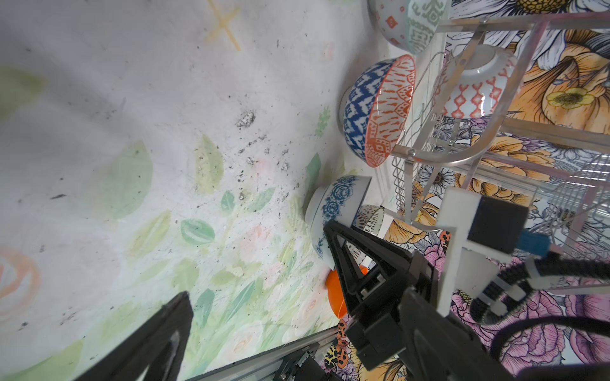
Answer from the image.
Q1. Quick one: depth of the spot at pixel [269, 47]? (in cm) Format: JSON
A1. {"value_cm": 16.4}

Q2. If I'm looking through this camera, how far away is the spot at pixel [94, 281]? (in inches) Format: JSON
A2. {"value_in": 5.3}

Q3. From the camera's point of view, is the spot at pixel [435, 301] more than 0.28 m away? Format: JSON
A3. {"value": false}

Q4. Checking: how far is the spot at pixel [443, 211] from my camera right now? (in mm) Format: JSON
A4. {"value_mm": 159}

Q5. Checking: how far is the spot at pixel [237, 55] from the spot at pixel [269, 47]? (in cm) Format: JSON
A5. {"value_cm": 2.9}

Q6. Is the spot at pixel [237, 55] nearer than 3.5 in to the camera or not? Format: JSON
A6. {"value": false}

